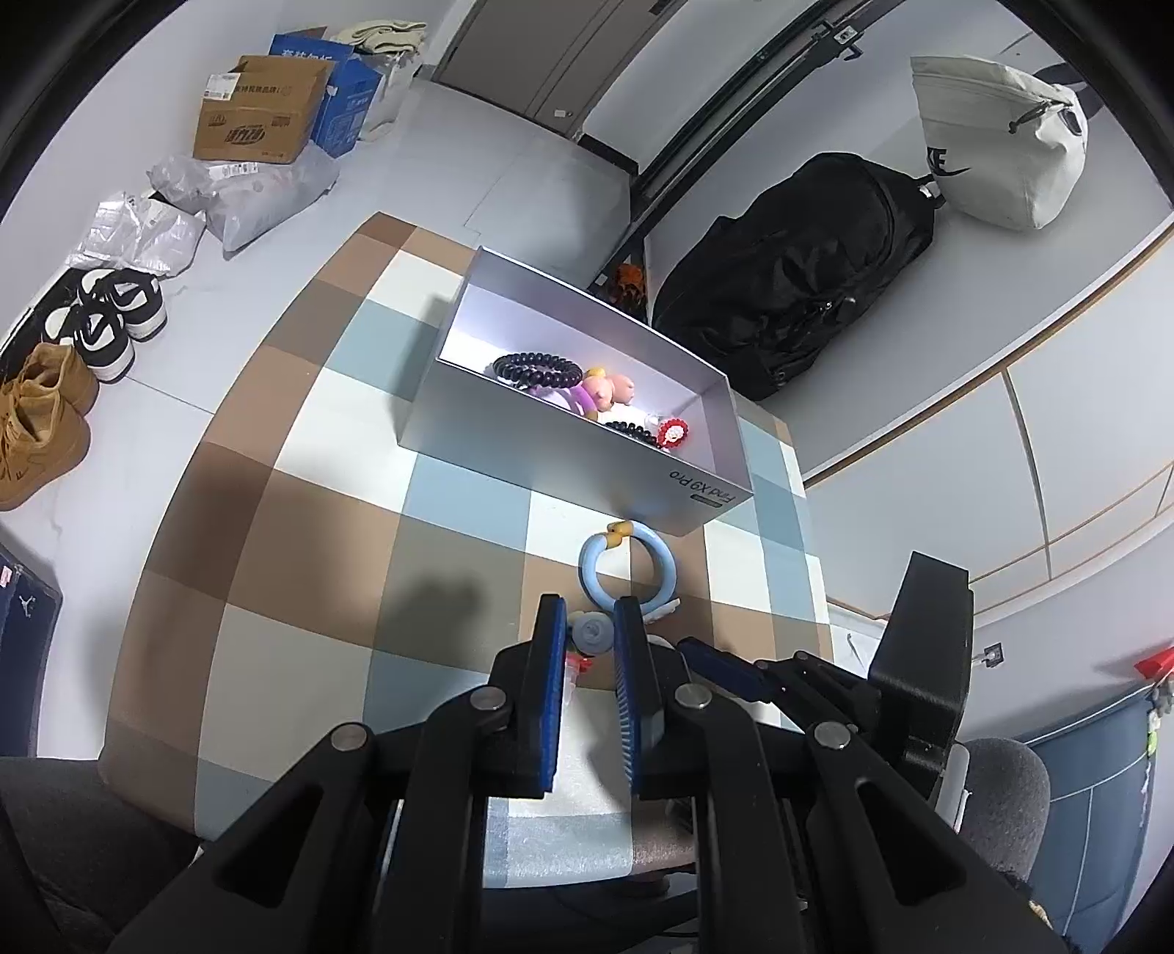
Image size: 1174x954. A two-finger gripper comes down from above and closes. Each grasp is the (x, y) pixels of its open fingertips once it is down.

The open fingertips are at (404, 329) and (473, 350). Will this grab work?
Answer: Yes

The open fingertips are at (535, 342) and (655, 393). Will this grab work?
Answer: No

